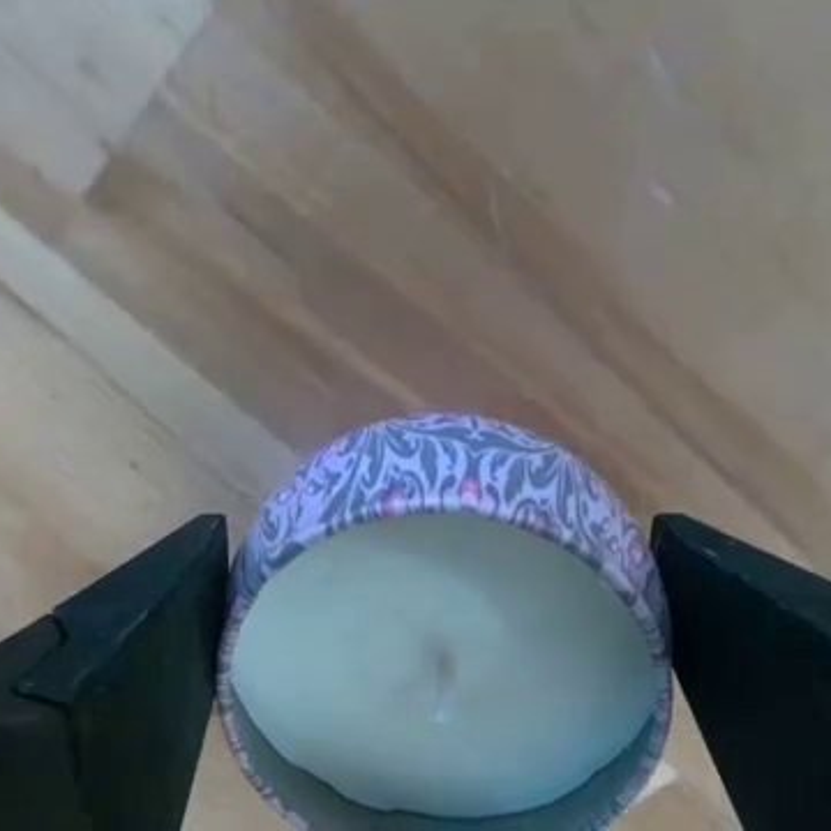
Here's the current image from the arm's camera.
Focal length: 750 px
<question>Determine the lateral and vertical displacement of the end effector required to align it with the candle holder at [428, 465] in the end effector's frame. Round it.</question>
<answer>1 centimetre left and 2 centimetres up, roughly.</answer>
